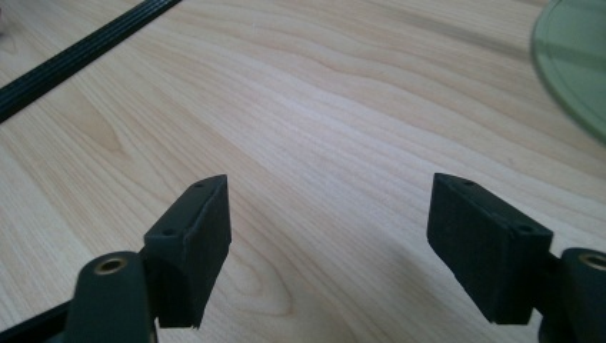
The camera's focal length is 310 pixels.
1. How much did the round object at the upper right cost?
The photo can't show its price.
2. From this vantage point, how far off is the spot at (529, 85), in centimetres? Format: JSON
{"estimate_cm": 15.1}
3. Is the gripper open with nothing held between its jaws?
Yes, the jaws are apart and nothing is between them.
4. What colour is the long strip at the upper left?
The long strip is black.
